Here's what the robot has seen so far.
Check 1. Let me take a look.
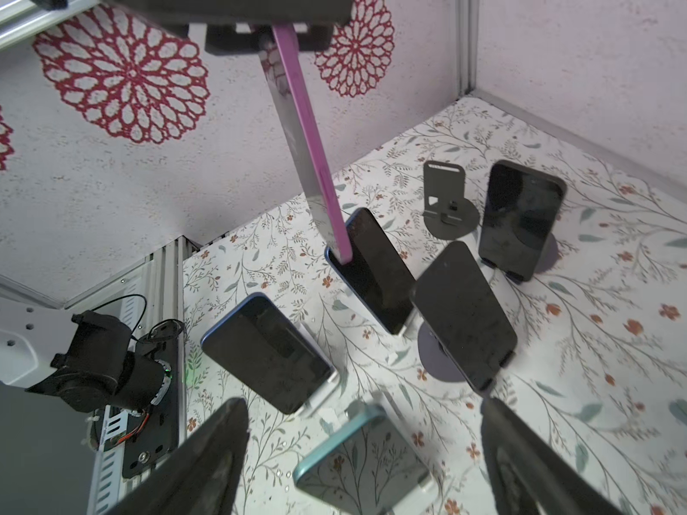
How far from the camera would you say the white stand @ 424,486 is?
Approx. 26.9 cm.
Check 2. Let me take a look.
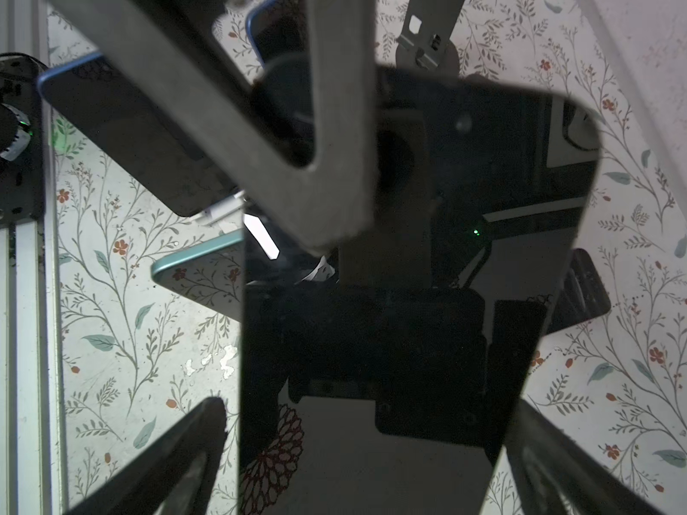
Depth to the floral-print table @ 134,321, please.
Approx. 32.2 cm.
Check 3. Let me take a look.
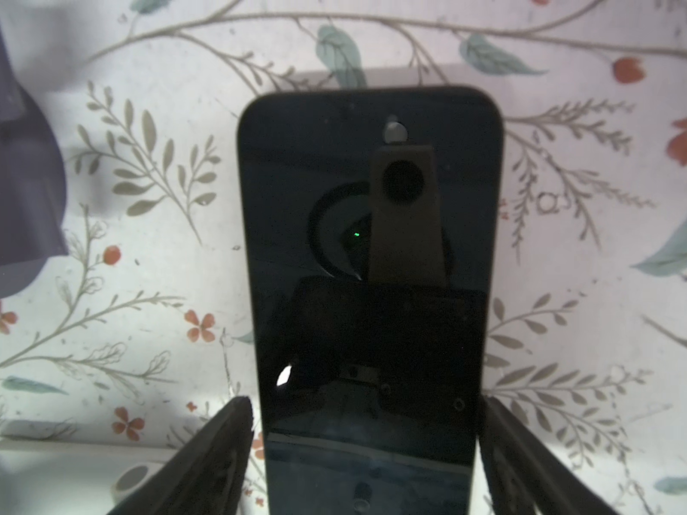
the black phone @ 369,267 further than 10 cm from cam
No.
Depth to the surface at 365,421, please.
Approx. 9.4 cm.
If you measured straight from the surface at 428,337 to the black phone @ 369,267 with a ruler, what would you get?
Approx. 2.6 cm.
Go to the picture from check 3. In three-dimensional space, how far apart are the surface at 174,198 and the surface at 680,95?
Approx. 14.8 cm.
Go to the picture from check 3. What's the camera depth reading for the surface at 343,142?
Approx. 7.8 cm.
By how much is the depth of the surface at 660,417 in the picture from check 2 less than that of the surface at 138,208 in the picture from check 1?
32.5 cm.
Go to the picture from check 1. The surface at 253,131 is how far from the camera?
Approx. 58.1 cm.
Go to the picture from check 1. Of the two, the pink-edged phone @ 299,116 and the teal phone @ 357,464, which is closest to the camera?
The pink-edged phone.
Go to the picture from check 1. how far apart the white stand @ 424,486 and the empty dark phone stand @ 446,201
Approx. 30.9 cm.
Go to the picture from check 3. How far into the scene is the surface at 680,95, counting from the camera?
Approx. 6.7 cm.
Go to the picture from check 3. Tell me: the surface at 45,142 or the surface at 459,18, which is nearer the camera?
The surface at 459,18.
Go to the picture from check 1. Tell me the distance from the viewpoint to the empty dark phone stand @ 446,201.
Approx. 39.4 cm.
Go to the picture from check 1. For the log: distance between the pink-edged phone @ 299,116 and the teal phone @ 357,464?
Approx. 21.1 cm.
